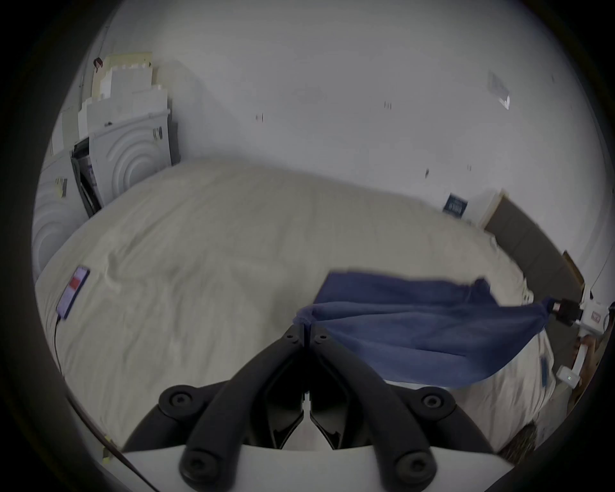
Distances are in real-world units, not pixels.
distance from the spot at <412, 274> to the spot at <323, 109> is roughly 32.9 in
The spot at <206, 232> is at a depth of 16.3 in.
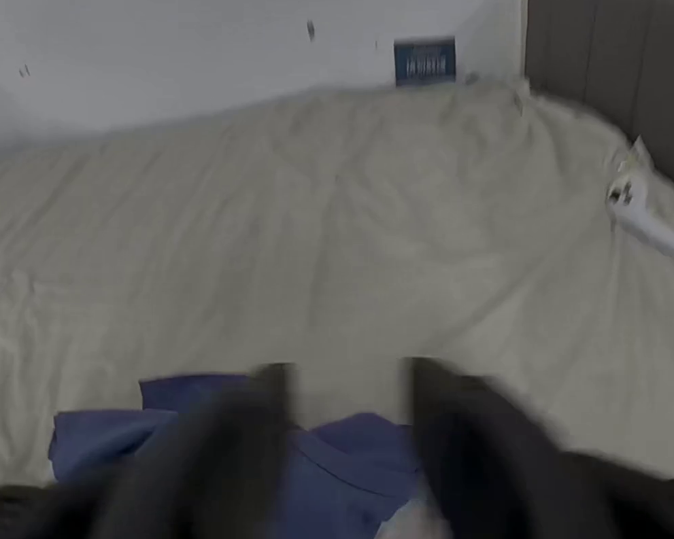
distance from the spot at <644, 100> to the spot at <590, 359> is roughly 17.2 in
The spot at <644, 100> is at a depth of 16.9 in.
